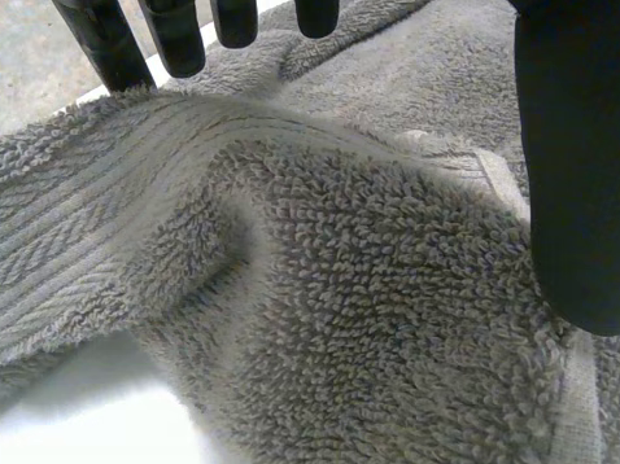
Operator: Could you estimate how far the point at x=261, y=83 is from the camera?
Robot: about 29.8 cm
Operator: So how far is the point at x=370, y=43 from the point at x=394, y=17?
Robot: about 2.6 cm
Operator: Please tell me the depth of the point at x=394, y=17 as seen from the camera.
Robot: about 31.9 cm
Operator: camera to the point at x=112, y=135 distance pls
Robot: about 13.2 cm
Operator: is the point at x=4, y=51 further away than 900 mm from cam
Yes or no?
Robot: no
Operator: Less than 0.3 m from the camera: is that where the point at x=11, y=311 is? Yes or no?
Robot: yes
